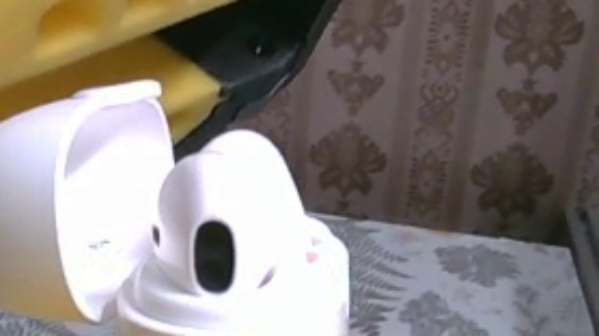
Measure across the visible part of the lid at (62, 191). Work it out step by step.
Physical size ~ 1.9 cm
Opposite edges: (49, 107), (84, 320)
Size in the image = sqrt((84 - 49)**2 + (320 - 107)**2) = 216 px
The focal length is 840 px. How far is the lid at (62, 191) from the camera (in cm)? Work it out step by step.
Depth = focal length * physical size / size in the image = 840 * 1.9 / 216 = 7.4 cm
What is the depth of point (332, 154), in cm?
75.2
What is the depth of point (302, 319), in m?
0.07
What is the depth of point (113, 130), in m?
0.09
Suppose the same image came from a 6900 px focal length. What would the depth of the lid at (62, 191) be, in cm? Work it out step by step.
Depth = focal length * physical size / size in the image = 6900 * 1.9 / 216 = 60.7 cm
